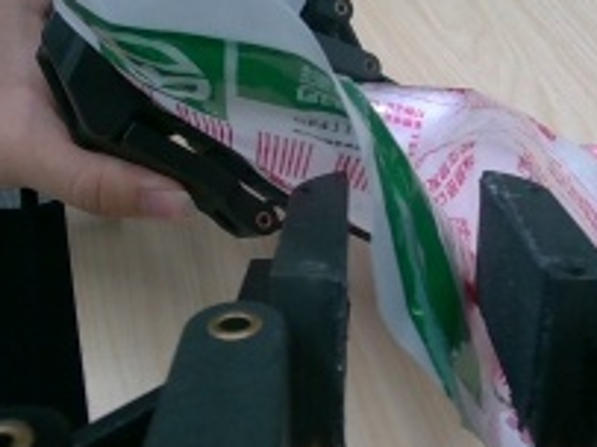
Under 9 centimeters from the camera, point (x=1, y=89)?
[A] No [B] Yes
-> [A] No
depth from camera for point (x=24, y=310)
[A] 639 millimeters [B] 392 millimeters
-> [B] 392 millimeters
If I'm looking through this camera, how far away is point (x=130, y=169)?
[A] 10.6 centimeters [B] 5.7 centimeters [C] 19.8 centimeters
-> [C] 19.8 centimeters
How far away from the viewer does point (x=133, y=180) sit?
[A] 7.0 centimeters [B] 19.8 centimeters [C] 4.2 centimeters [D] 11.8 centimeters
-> [B] 19.8 centimeters
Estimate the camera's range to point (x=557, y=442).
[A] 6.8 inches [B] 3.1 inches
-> [B] 3.1 inches
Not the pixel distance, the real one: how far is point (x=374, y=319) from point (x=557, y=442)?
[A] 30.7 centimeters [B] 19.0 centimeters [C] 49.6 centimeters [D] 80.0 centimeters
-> [B] 19.0 centimeters
